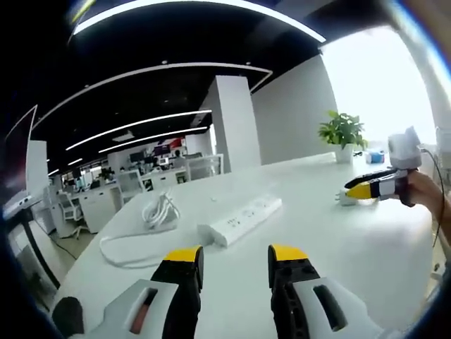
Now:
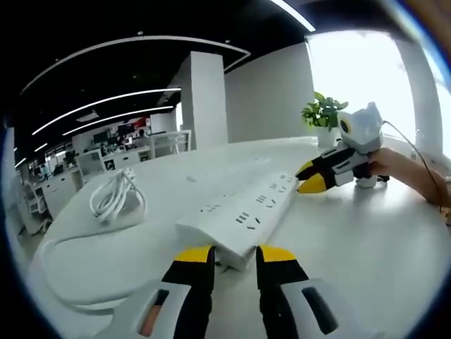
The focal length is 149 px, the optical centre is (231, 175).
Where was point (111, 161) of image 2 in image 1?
[149, 180]
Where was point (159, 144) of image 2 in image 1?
[194, 166]
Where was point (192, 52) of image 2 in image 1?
[216, 76]
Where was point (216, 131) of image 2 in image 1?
[248, 151]
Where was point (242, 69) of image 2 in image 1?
[266, 88]
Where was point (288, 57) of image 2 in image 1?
[307, 71]
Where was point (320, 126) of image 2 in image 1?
[334, 144]
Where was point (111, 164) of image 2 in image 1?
[148, 182]
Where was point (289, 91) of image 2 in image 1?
[314, 106]
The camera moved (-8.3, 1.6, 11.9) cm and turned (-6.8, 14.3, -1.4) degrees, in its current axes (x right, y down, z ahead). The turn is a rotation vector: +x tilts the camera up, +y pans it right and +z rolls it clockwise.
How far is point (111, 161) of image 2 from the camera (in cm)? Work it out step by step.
Match in image 1: (149, 180)
Lens distortion: too large to triangulate
Depth by eye ~ 159.2 cm
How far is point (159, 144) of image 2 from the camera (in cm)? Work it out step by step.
Match in image 1: (194, 166)
Lens distortion: too large to triangulate
Depth by eye ~ 137.5 cm
